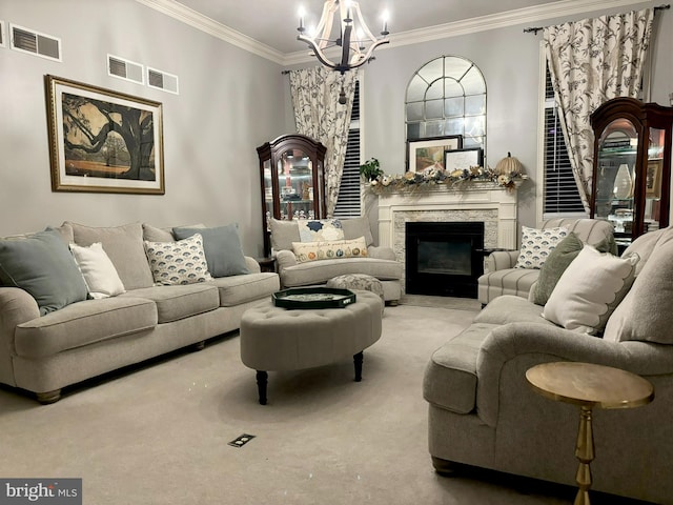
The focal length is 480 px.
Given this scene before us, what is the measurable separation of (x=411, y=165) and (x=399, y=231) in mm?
811

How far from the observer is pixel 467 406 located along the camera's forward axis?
178 cm

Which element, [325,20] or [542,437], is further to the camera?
[325,20]

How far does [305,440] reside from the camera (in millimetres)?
2189

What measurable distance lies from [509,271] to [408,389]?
1.98m

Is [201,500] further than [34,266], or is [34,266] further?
[34,266]

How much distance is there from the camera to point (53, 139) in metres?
3.69

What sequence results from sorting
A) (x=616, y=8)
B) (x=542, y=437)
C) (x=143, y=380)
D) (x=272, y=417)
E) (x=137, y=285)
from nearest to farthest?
(x=542, y=437)
(x=272, y=417)
(x=143, y=380)
(x=137, y=285)
(x=616, y=8)

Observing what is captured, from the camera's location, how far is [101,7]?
4008 millimetres

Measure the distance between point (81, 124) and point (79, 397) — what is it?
2.26 meters

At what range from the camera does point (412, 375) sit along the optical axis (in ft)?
9.88

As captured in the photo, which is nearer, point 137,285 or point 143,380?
point 143,380

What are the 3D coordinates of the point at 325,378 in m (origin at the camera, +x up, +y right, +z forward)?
(-0.78, -0.07, 2.99)

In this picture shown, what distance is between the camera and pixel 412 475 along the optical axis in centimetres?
189

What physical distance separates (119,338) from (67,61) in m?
2.29

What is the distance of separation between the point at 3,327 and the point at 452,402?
8.12 ft

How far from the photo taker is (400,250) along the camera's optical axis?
5906 mm

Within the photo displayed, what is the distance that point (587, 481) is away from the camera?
1281 millimetres

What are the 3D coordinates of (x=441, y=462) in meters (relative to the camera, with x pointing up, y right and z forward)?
(-0.82, 0.41, 1.88)

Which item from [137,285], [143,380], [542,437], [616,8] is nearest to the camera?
[542,437]

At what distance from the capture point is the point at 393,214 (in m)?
5.89

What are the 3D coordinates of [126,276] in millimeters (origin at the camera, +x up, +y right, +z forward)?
(-181, -1604, 3676)

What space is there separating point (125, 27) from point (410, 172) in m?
3.22
